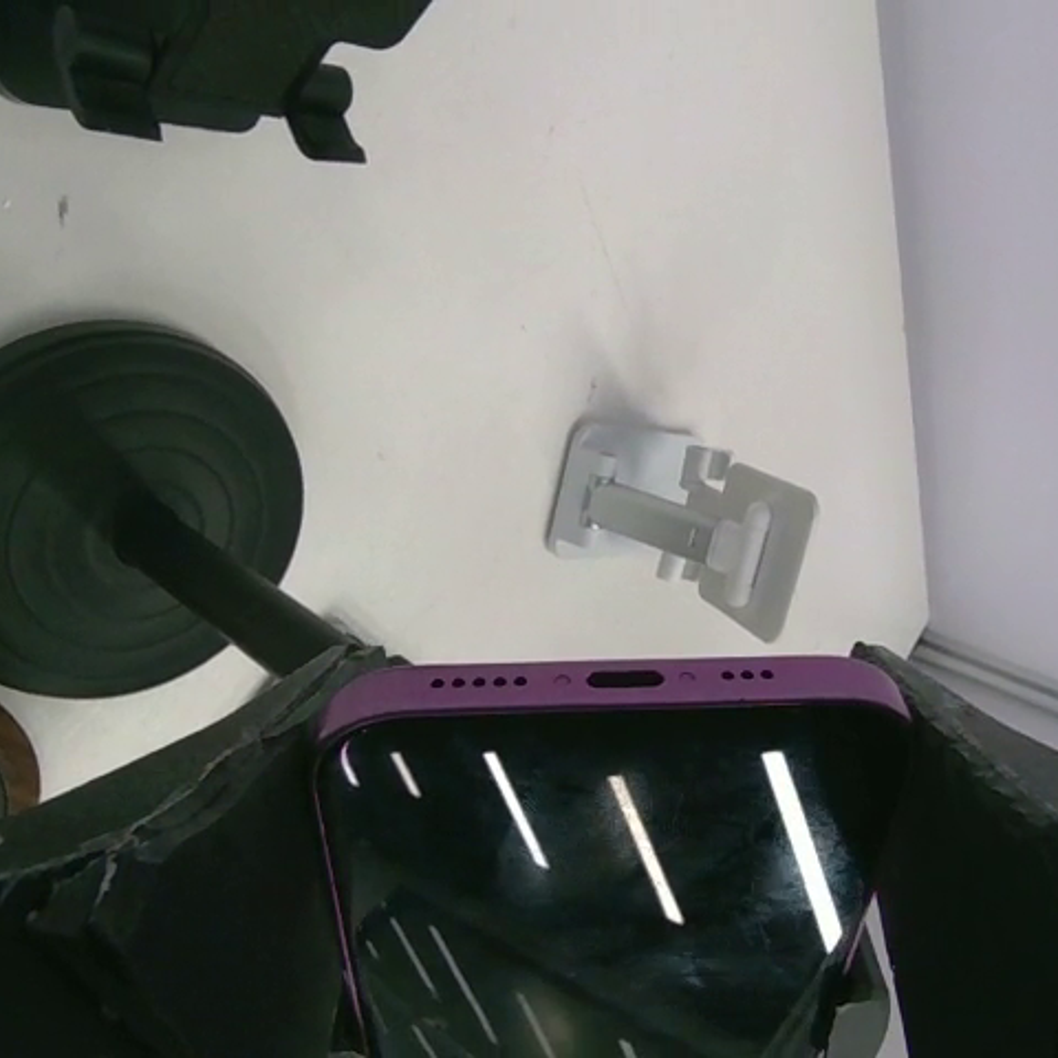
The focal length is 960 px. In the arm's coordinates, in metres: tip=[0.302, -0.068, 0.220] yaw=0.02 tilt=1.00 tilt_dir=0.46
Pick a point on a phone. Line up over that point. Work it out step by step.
Phone: at (616, 860)
Where the gripper would land: (32, 405)
Offset right in the picture ≈ -0.037 m, ignoring height (the point only appears right of the landing spot because of the viewpoint)
Offset up in the picture ≈ 0.006 m, ignoring height (the point only appears below the landing spot because of the viewpoint)
Picture right, in the arm's axes = (cos(yaw), sin(yaw)) = (cos(0.02), sin(0.02)) = (1.000, 0.020)
Picture up, in the arm's axes = (-sin(yaw), cos(yaw)) = (-0.020, 1.000)
Move = offset right × picture right + offset up × picture up = -0.037 × (1.000, 0.020) + 0.006 × (-0.020, 1.000) = (-0.037, 0.005) m
Goal = tip + move = (0.302, -0.068) + (-0.037, 0.005) = (0.265, -0.063) m
Length of the move = √((-0.037)² + 0.005²) = 0.037 m
Lined up to begin with (within 0.02 m)? 0.037 ≥ 0.02, so no
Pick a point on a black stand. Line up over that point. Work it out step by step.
Black stand: at (87, 530)
Where the gripper would land: (32, 405)
Offset right in the picture ≈ 0.003 m
Offset up in the picture ≈ -0.037 m
Picture right, in the arm's axes = (cos(yaw), sin(yaw)) = (cos(0.02), sin(0.02)) = (1.000, 0.020)
Picture up, in the arm's axes = (-sin(yaw), cos(yaw)) = (-0.020, 1.000)
Move = offset right × picture right + offset up × picture up = 0.003 × (1.000, 0.020) + (-0.037) × (-0.020, 1.000) = (0.004, -0.037) m
Goal = tip + move = (0.302, -0.068) + (0.004, -0.037) = (0.306, -0.105) m
Length of the move = √(0.004² + (-0.037)²) = 0.037 m
Lined up to begin with (within 0.02 m)? 0.037 ≥ 0.02, so no
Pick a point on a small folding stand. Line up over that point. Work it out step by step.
Small folding stand: at (682, 508)
Where the gripper would land: (32, 405)
Offset right in the picture ≈ 0.216 m
Offset up in the picture ≈ -0.100 m
Picture right, in the arm's axes = (cos(yaw), sin(yaw)) = (cos(0.02), sin(0.02)) = (1.000, 0.020)
Picture up, in the arm's axes = (-sin(yaw), cos(yaw)) = (-0.020, 1.000)
Move = offset right × picture right + offset up × picture up = 0.216 × (1.000, 0.020) + (-0.100) × (-0.020, 1.000) = (0.218, -0.096) m
Goal = tip + move = (0.302, -0.068) + (0.218, -0.096) = (0.520, -0.164) m
Length of the move = √(0.218² + (-0.096)²) = 0.238 m
Lined up to begin with (within 0.02 m)? 0.238 ≥ 0.02, so no
